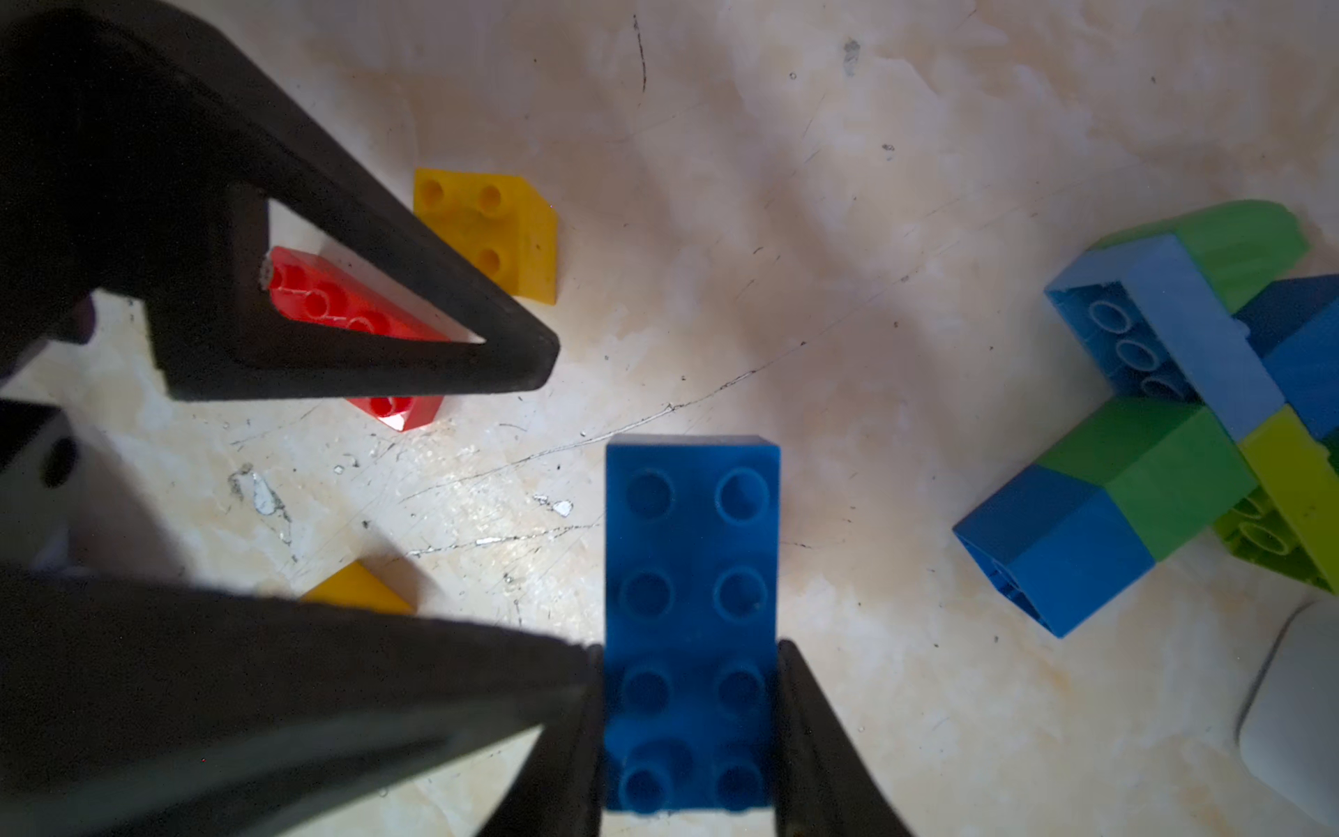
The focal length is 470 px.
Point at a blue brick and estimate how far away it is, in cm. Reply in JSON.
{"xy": [690, 489], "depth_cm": 8.2}
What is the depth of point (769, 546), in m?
0.082
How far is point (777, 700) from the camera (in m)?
0.084
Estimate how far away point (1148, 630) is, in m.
0.183
